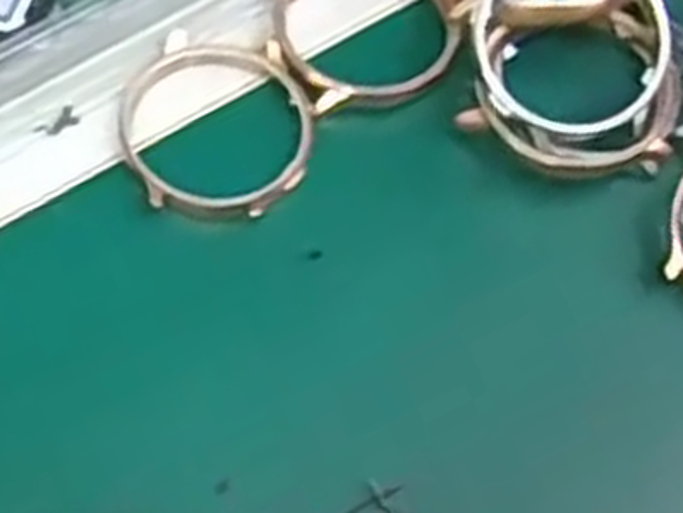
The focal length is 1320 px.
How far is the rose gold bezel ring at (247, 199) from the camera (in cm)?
30.9
